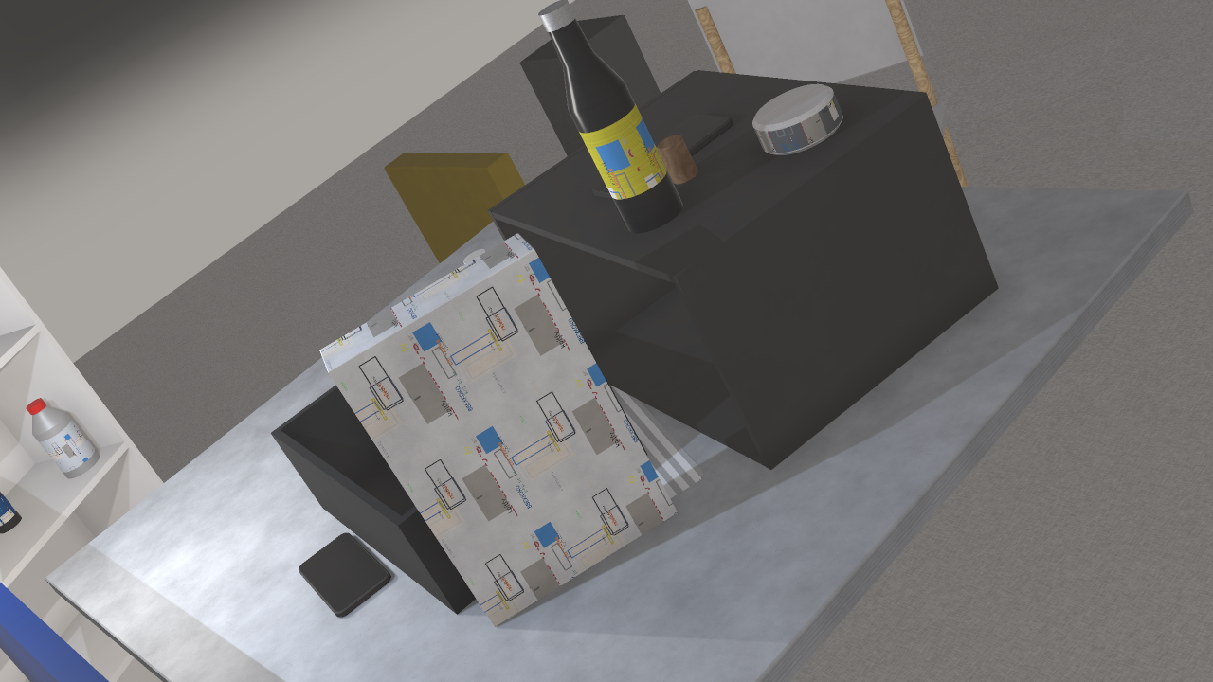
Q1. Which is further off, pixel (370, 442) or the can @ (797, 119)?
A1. Pixel (370, 442).

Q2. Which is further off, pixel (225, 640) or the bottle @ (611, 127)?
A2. Pixel (225, 640).

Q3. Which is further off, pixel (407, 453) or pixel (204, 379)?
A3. Pixel (204, 379).

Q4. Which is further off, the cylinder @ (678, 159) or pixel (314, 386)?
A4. Pixel (314, 386).

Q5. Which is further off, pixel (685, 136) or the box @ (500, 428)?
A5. Pixel (685, 136).

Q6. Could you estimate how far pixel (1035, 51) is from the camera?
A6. 401 cm.

